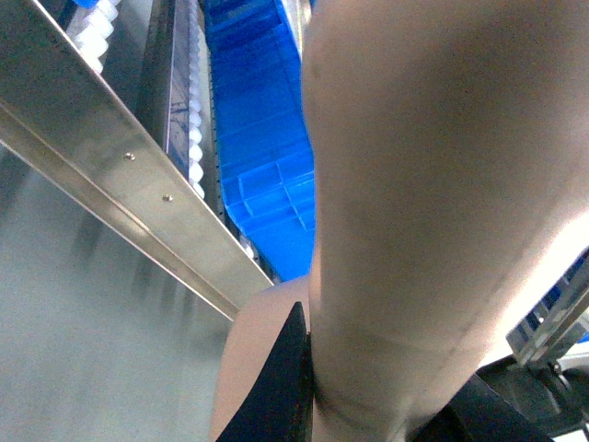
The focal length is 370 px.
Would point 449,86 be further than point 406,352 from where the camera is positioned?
No

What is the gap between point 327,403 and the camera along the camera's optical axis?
76 millimetres

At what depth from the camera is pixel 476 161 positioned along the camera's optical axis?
0.141 ft

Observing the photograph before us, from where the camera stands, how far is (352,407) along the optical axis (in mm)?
70

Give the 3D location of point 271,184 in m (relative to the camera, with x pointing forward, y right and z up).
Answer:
(0.466, -0.040, 0.055)

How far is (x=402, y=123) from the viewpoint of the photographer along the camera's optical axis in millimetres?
43

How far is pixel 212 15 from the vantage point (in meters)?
0.828

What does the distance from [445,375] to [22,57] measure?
294mm

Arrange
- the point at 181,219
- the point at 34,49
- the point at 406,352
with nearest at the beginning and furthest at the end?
1. the point at 406,352
2. the point at 34,49
3. the point at 181,219

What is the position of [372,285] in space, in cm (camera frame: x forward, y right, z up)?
(5.7, 1.1, -0.9)

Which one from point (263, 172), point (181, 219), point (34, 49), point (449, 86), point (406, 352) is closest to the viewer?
point (449, 86)

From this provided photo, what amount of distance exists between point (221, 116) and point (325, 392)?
22.54 inches

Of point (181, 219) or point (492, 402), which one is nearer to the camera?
point (492, 402)

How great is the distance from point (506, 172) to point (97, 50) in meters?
0.429

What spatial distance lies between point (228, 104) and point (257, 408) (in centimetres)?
60.2

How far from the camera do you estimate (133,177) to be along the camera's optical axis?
1.010ft

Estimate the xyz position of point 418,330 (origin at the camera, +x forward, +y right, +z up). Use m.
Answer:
(0.058, 0.018, -0.016)

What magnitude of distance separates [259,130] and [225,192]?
0.117 m

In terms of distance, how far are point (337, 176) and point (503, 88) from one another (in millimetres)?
22

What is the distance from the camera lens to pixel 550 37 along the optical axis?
0.037 meters

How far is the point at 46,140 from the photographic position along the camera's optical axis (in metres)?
0.280

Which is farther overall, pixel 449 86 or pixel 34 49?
pixel 34 49

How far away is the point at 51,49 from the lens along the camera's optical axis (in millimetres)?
232
